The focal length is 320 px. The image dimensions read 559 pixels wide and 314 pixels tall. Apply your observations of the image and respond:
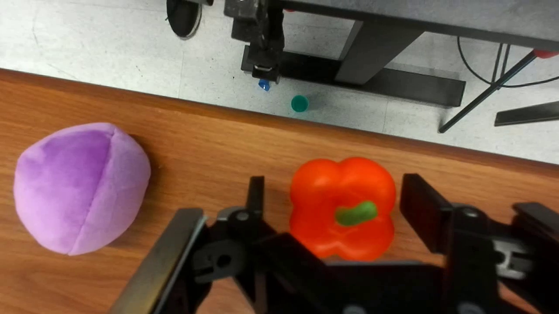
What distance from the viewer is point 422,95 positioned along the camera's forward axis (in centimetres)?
84.4

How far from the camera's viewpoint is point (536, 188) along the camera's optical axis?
0.554 ft

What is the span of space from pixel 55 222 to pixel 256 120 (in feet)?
0.37

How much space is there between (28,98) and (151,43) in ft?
2.75

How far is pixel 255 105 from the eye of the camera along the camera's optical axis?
3.070 feet

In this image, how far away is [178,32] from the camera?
90.7 centimetres

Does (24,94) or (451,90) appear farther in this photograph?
(451,90)

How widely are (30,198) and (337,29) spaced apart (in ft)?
2.89

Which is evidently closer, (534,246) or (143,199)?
(534,246)

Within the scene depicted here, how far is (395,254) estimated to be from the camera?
0.19 m

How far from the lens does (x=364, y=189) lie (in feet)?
0.50

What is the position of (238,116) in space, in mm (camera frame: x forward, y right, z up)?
(187, -24, 24)

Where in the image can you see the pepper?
[343, 192]

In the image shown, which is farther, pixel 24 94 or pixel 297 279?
pixel 24 94

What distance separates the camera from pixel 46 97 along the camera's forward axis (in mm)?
200

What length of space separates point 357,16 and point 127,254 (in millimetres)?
207

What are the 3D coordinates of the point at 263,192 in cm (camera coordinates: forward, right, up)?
(14.1, -0.7, -1.5)

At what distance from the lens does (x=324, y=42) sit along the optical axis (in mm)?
901
